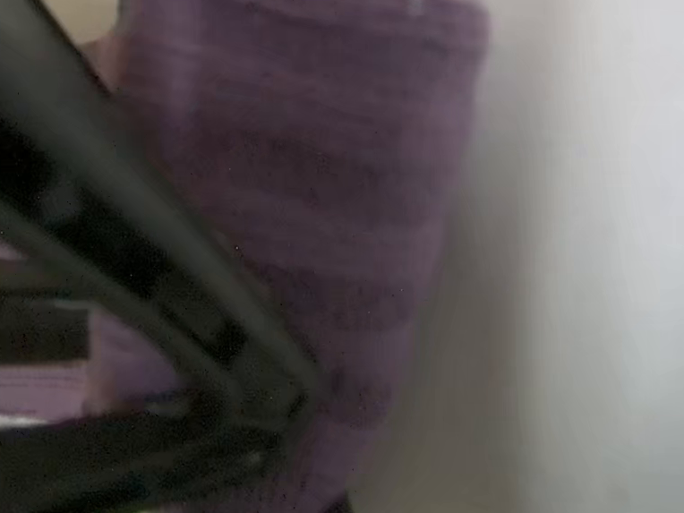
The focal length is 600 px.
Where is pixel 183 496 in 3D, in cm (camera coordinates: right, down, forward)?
(-1.8, 2.5, 7.0)

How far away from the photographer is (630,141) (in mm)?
79

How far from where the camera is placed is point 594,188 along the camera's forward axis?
83mm

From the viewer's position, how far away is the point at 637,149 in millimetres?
79

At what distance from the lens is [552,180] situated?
86 millimetres

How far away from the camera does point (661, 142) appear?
0.08 meters

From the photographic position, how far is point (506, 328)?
0.10 m

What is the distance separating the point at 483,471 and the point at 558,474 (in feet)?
0.04

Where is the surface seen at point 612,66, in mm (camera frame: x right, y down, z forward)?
(33, -23, 78)

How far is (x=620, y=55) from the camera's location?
0.252 feet

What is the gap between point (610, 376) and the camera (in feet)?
0.29

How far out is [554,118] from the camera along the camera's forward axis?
0.272 feet

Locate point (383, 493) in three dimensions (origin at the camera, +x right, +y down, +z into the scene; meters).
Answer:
(0.006, 0.037, 0.112)
